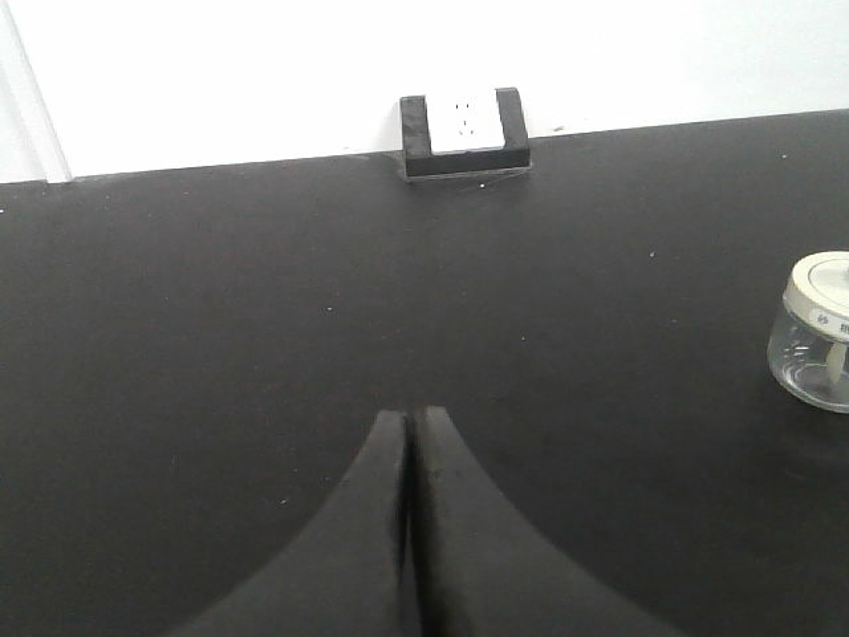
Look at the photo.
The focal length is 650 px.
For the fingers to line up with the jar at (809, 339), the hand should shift 24.8 centimetres to the right.
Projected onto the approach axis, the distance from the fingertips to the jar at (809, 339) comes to 25.8 centimetres.
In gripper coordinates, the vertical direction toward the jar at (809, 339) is down.
